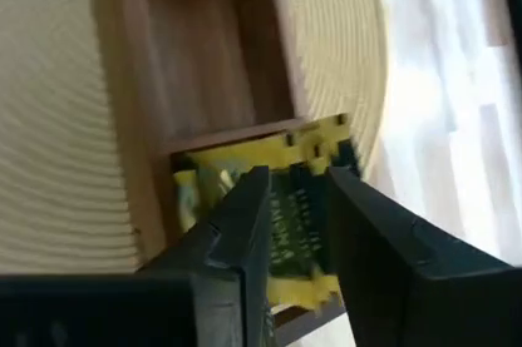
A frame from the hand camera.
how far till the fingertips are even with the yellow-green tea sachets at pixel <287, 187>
3.6 centimetres.
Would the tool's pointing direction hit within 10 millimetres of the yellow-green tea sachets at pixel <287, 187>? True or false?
False.
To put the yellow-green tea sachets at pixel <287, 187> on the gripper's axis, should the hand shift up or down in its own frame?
Down.
